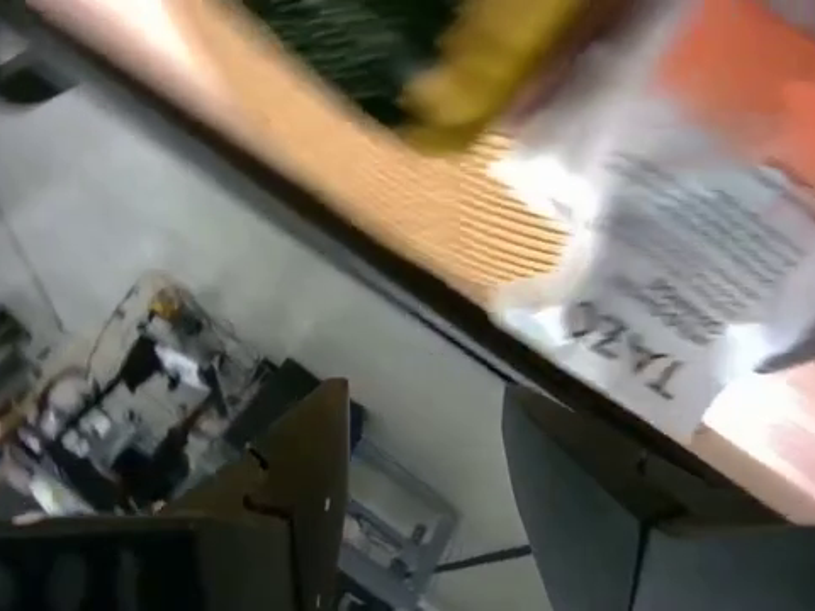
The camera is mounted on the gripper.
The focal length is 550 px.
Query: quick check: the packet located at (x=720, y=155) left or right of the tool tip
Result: I'd say right.
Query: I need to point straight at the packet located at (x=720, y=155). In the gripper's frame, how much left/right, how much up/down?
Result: You'd move 2.4 inches right and 1.9 inches up.
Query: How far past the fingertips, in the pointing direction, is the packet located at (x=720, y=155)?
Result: 0.8 inches or so.
